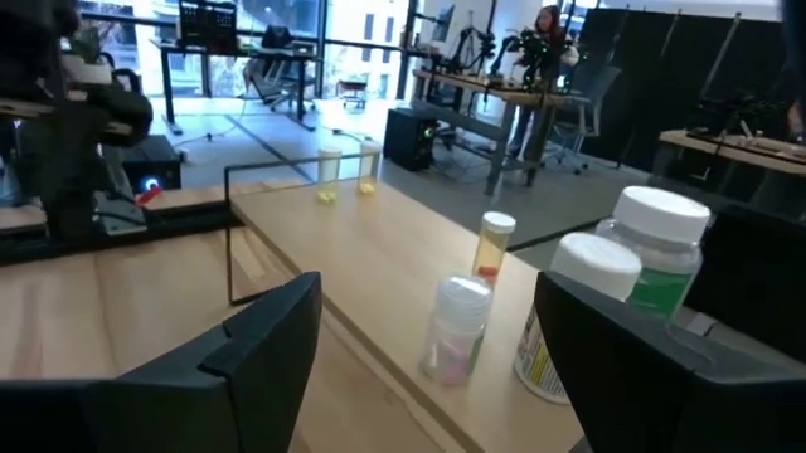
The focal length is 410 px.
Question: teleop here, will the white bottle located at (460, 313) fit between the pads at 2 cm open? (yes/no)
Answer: no

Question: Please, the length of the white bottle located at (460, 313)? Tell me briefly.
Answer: Around 6.7 cm long.

